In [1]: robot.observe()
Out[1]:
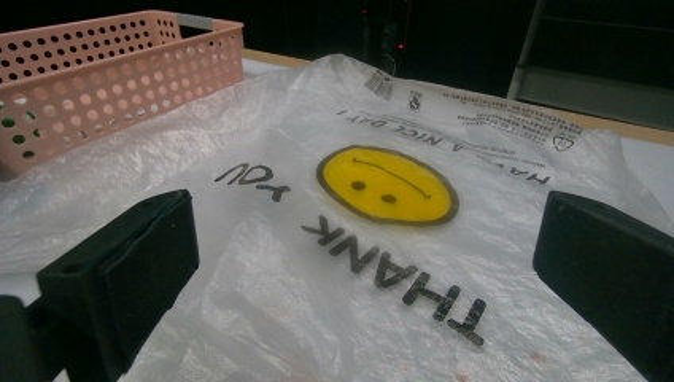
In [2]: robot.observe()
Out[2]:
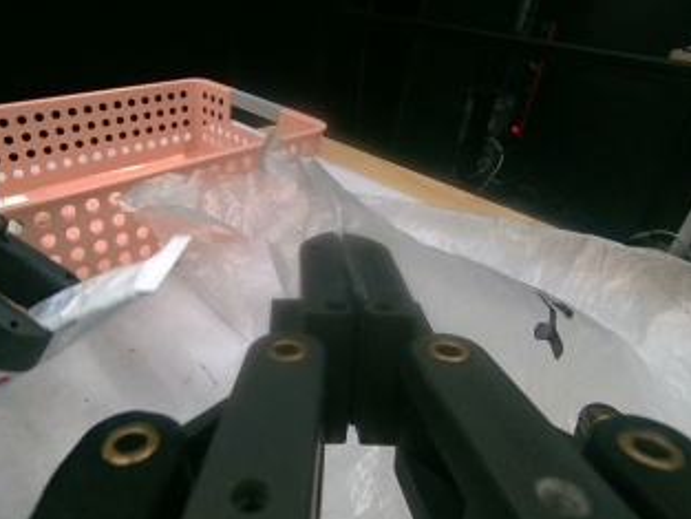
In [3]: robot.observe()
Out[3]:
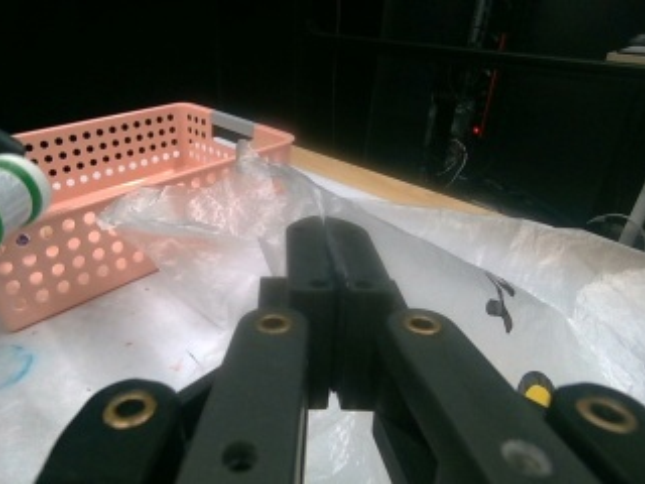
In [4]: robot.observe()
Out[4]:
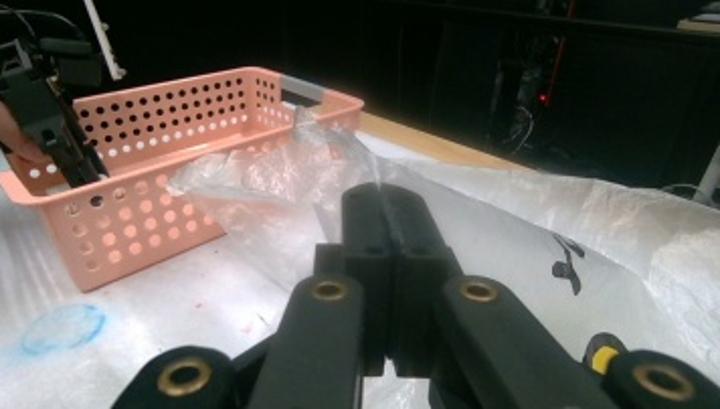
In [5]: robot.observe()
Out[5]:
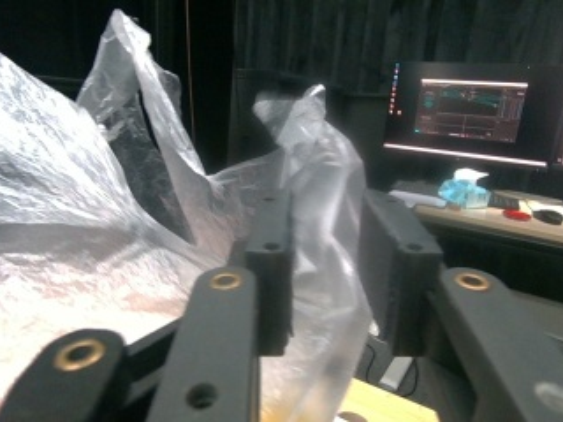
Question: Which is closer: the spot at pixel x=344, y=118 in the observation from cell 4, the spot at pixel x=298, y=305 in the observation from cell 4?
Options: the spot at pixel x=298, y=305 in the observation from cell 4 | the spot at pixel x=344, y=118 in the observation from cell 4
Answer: the spot at pixel x=298, y=305 in the observation from cell 4

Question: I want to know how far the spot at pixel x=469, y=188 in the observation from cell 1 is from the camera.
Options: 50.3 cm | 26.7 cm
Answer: 26.7 cm

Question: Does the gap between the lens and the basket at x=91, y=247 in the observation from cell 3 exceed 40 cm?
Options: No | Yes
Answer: No

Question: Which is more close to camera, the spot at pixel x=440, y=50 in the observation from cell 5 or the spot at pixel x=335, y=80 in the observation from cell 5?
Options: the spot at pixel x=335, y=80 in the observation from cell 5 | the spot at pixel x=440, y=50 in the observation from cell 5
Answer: the spot at pixel x=440, y=50 in the observation from cell 5

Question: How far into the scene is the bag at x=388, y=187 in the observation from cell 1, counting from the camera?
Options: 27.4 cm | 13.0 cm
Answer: 27.4 cm

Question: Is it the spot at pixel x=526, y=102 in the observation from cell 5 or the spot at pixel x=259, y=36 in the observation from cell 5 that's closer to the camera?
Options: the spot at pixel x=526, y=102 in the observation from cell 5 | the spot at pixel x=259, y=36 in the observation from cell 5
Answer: the spot at pixel x=526, y=102 in the observation from cell 5

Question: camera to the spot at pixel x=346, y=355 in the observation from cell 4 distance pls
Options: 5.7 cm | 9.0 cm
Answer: 5.7 cm

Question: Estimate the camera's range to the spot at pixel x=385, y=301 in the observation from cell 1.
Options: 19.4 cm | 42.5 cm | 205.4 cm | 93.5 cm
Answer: 19.4 cm

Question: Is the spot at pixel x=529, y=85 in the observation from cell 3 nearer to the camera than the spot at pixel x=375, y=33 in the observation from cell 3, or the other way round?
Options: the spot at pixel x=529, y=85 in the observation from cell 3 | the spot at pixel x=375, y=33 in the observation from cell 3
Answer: the spot at pixel x=375, y=33 in the observation from cell 3

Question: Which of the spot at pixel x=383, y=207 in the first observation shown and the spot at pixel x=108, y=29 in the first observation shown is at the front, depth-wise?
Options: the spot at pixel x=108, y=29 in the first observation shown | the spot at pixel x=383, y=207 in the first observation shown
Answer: the spot at pixel x=383, y=207 in the first observation shown

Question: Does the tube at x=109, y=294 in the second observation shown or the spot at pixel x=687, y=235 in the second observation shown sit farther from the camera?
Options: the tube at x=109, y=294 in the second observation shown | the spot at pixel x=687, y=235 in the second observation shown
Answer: the spot at pixel x=687, y=235 in the second observation shown

